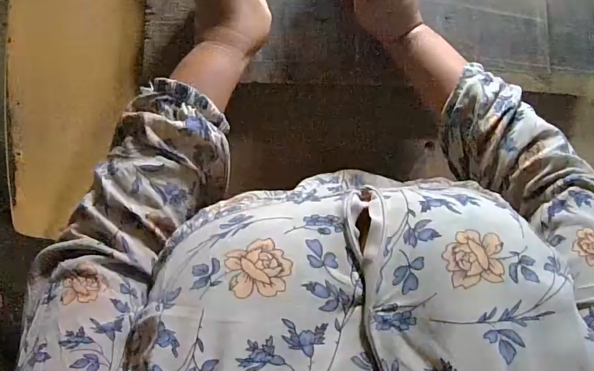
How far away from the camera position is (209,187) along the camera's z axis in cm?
35.2

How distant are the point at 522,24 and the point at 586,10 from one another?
111mm

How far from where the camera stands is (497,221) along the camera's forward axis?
22.2cm

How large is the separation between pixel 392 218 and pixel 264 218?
7.6cm

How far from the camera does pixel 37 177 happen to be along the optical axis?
44.3cm

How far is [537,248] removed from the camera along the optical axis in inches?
8.30

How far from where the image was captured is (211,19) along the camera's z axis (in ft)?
1.075

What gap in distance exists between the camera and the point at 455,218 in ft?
0.736

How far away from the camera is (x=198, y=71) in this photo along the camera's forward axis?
33.0 centimetres

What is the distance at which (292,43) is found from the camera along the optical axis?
0.397m

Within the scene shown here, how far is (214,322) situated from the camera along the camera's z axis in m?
0.196

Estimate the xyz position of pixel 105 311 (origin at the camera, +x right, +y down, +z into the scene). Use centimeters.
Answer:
(-11.9, 8.3, 23.5)

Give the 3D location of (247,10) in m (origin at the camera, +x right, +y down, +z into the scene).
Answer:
(-0.043, -0.151, 0.336)

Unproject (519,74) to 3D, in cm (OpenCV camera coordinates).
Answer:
(25.2, -11.7, 40.6)
